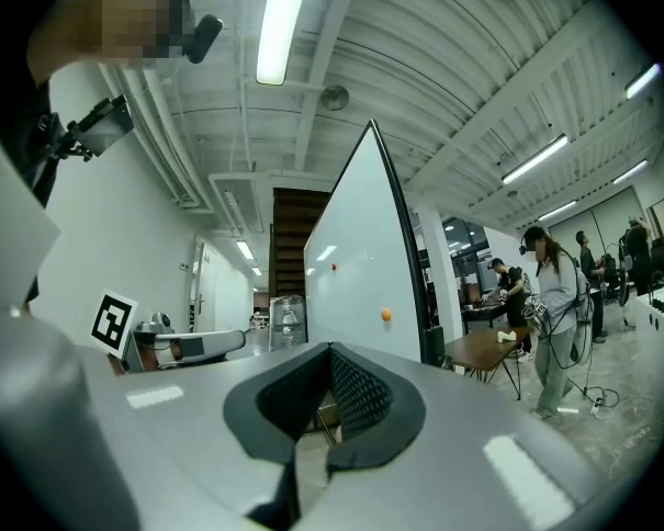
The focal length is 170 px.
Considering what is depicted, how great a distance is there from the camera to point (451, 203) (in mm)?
2618

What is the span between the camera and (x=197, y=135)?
3.869 ft

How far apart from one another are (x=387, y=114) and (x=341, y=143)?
0.59 meters

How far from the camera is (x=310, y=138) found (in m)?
1.54

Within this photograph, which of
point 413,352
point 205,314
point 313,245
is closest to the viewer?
point 413,352

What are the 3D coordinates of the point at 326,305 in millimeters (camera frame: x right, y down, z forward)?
(-28, 207, 839)

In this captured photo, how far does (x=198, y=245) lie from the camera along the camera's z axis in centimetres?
243.3

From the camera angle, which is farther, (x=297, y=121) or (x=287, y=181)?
(x=287, y=181)

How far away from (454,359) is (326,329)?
97.5 cm

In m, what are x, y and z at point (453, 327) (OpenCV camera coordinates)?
(1.653, 0.848, 1.884)

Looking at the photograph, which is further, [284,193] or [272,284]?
[272,284]

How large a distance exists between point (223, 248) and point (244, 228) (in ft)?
3.89

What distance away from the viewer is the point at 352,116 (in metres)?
1.31

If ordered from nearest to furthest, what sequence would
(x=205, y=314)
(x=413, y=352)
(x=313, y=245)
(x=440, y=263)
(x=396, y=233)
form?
(x=413, y=352) < (x=396, y=233) < (x=313, y=245) < (x=440, y=263) < (x=205, y=314)

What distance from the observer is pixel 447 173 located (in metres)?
2.05

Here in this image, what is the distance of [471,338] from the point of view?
1301mm

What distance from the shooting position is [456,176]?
206.9 centimetres

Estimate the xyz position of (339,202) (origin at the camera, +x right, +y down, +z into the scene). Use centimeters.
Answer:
(3.3, -26.5, 66.5)

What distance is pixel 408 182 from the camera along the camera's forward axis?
7.374 feet

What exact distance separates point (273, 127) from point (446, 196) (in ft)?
9.93

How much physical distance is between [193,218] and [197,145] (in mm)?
1353

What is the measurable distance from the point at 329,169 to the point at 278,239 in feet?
4.48

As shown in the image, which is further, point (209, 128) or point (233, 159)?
point (233, 159)
